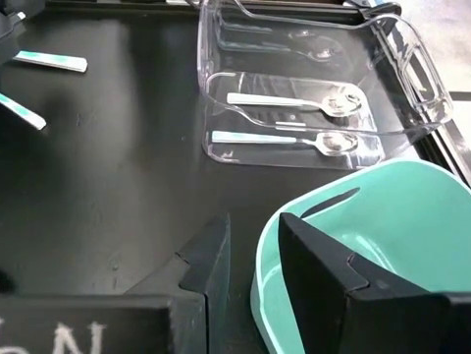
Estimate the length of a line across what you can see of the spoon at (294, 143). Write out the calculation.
Physical span ≈ 18.2 cm
Opposite edges: (213, 142), (357, 144)
Span in pixels = √((357 - 213)² + (144 - 142)²) = 144 px
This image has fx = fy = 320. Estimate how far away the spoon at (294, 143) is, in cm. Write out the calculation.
Depth = focal length · physical span / span in pixels = 320 · 18.2 / 144 = 40.4 cm
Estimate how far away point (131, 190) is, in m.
0.34
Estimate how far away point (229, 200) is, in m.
0.34
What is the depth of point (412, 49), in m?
0.37
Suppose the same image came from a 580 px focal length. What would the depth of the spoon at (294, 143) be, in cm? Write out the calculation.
Depth = focal length · physical span / span in pixels = 580 · 18.2 / 144 = 73.3 cm
